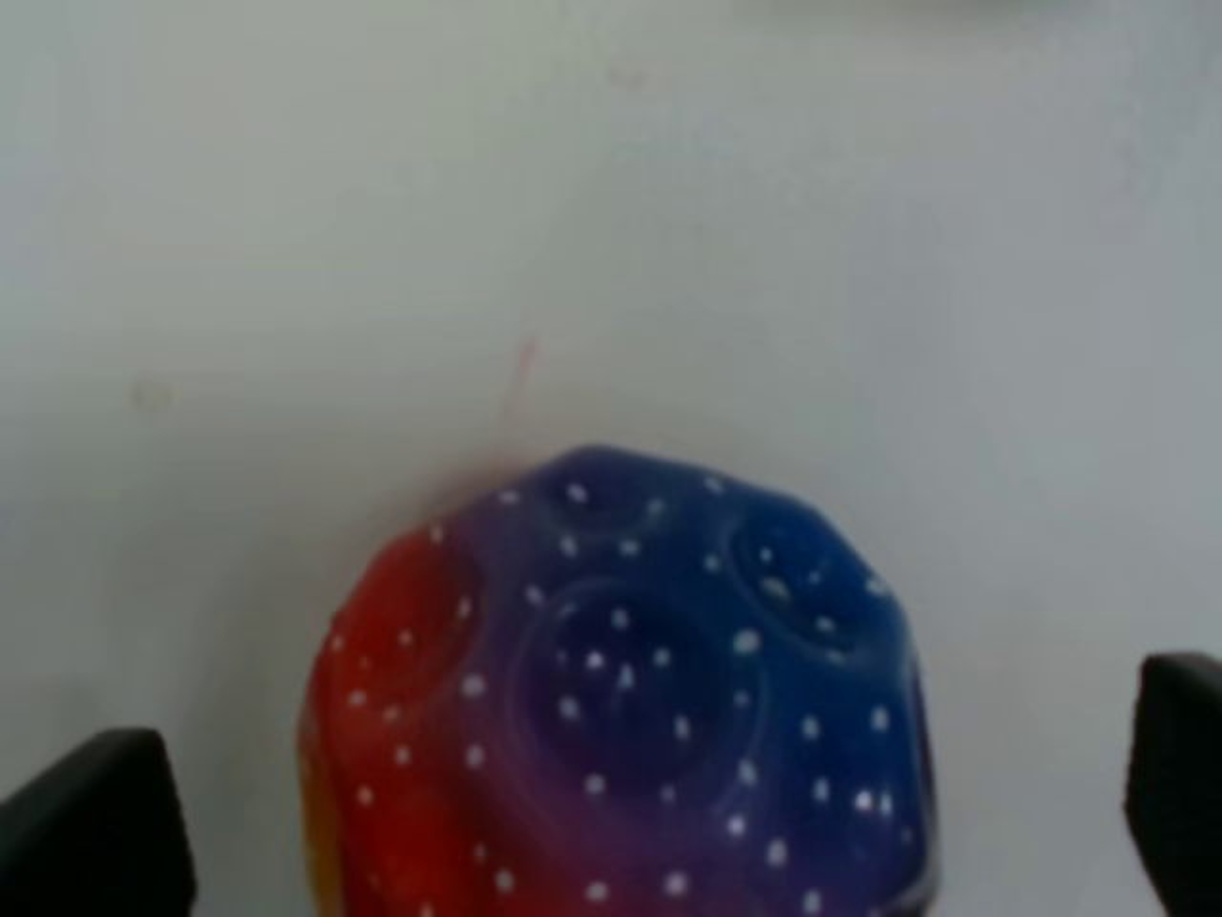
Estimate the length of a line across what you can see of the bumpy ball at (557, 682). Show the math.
Actual size ~ 5.9 cm
Endpoints: (310, 682), (917, 682)
Size in the image = 917 - 310 = 607 px
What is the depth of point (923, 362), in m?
0.15
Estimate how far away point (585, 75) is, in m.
0.14
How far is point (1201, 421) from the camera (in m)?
0.15
